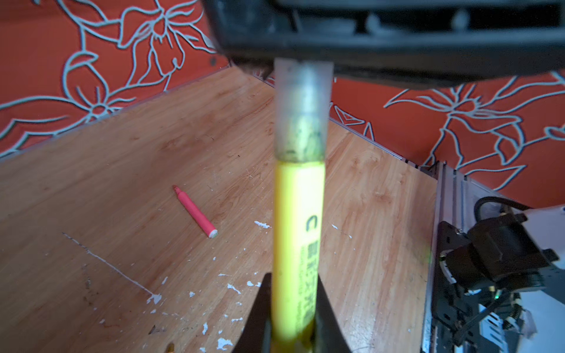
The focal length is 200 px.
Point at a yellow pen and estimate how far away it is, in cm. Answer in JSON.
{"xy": [293, 309], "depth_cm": 6.1}
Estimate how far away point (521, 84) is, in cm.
41.3
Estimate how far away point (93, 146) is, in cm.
38.8
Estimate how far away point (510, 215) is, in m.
0.278
